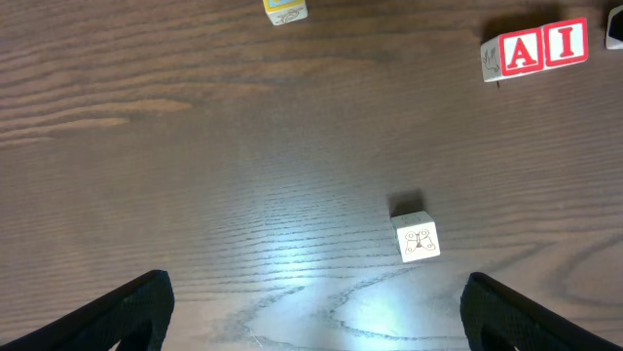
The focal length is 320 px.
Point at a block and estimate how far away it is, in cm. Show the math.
Location: (414, 224)
Opposite edges: (411, 214), (421, 259)
Apparent span = sqrt((421 - 411)**2 + (259 - 214)**2) = 46 px
Physical span ~ 3.6 cm
Distance from the camera = focal length * physical span / apparent span = 320 * 3.6 / 46 = 25.0 cm
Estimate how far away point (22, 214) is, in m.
0.302
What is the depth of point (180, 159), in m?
0.283
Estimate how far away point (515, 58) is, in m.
0.222
